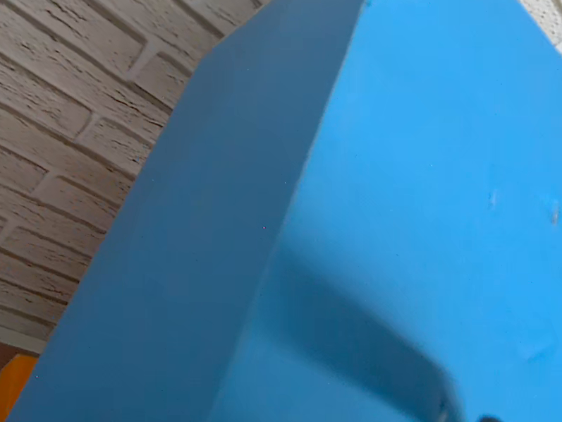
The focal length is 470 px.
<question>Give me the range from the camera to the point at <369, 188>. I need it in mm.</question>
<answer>106 mm</answer>
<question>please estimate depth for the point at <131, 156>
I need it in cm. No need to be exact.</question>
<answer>51 cm</answer>
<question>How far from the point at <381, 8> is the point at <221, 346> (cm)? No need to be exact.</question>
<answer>9 cm</answer>
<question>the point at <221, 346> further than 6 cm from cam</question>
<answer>yes</answer>
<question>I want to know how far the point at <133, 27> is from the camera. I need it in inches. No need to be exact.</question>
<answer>16 in</answer>
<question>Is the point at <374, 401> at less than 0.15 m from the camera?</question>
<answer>yes</answer>
